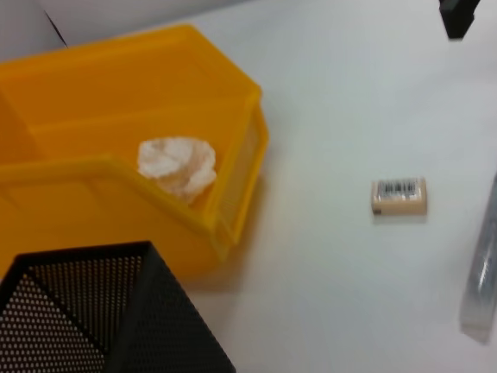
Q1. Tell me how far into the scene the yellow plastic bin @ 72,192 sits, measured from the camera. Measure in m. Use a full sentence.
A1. The yellow plastic bin @ 72,192 appears at a camera distance of 0.291 metres.

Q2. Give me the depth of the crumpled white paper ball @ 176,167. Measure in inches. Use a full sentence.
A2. The distance from the camera to the crumpled white paper ball @ 176,167 is 14.5 inches.

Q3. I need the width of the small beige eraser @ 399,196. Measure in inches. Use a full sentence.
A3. The small beige eraser @ 399,196 has a width of 1.3 inches.

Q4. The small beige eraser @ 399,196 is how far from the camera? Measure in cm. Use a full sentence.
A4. The small beige eraser @ 399,196 appears at a camera distance of 32.5 centimetres.

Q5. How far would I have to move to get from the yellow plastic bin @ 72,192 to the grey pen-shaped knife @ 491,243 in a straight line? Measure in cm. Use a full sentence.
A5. distance from the yellow plastic bin @ 72,192 to the grey pen-shaped knife @ 491,243 is roughly 22.7 centimetres

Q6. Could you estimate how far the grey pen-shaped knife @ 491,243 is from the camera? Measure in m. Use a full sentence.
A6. The camera is separated from the grey pen-shaped knife @ 491,243 by 0.280 metres.

